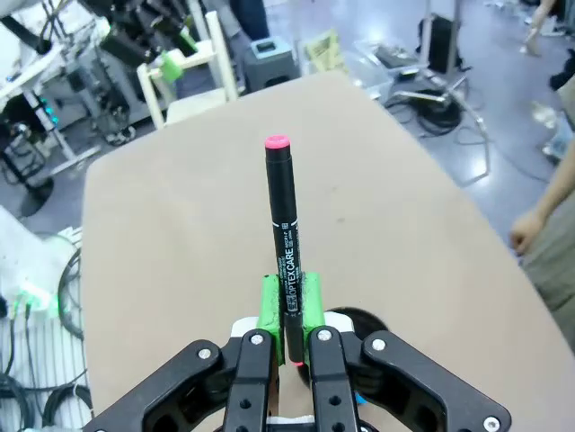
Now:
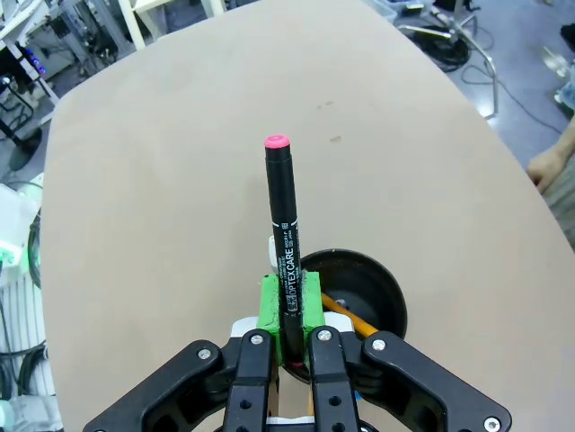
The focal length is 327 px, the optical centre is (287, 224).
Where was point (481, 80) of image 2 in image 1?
[473, 140]
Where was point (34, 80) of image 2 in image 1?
[48, 131]
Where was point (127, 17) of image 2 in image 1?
[142, 82]
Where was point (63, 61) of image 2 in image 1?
[76, 114]
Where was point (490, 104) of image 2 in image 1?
[482, 163]
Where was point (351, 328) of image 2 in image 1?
on the gripper
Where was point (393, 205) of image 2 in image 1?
[386, 271]
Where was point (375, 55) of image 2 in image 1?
[373, 142]
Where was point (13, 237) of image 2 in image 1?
[44, 283]
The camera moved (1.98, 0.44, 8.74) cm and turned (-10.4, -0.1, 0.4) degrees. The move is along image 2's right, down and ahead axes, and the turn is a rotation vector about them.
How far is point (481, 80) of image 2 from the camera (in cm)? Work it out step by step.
Match in image 1: (473, 140)
Lens distortion: too large to triangulate
Estimated depth ≈ 144.4 cm
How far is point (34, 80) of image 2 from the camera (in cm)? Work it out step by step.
Match in image 1: (48, 131)
Lens distortion: too large to triangulate
Estimated depth ≈ 153.2 cm
